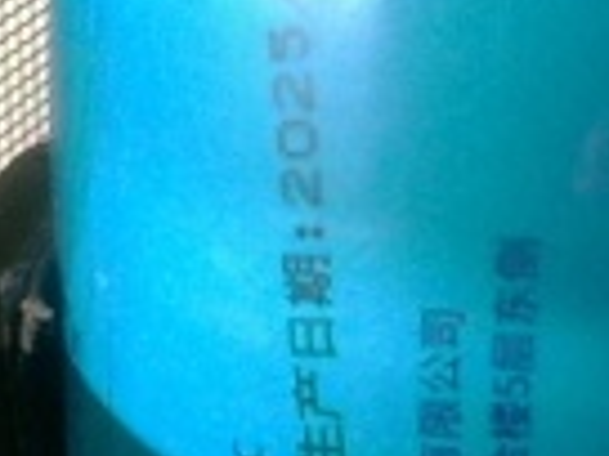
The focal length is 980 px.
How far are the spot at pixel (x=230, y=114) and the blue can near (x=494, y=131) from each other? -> 1.5 cm.
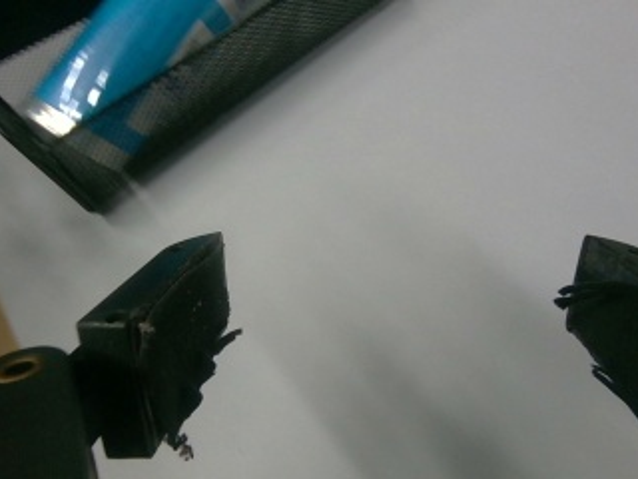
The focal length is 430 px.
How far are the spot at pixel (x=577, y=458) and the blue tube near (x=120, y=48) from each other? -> 29.8 cm.
